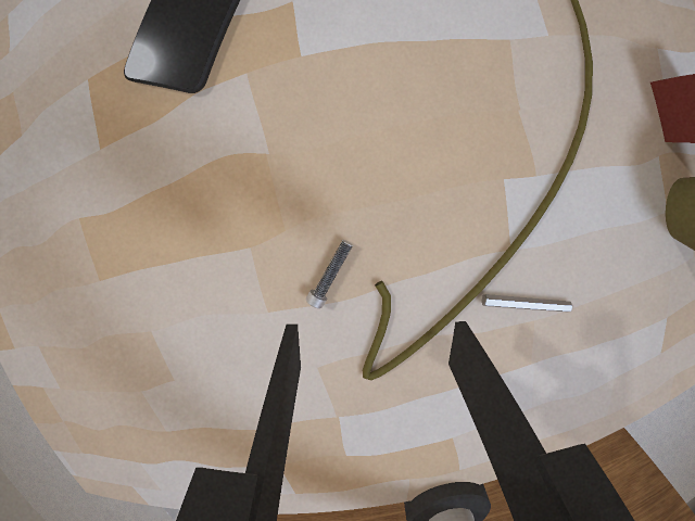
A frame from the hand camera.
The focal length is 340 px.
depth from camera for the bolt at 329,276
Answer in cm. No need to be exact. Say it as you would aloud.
twenty-one centimetres
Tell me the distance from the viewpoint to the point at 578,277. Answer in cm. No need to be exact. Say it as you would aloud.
twenty-two centimetres
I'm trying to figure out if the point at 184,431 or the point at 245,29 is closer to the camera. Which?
the point at 245,29
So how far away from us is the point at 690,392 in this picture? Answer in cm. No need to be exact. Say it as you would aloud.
one hundred forty-four centimetres
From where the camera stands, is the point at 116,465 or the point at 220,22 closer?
the point at 220,22
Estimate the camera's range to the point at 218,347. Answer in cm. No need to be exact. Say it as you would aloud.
twenty-four centimetres
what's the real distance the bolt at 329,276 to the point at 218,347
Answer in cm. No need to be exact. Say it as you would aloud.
eleven centimetres
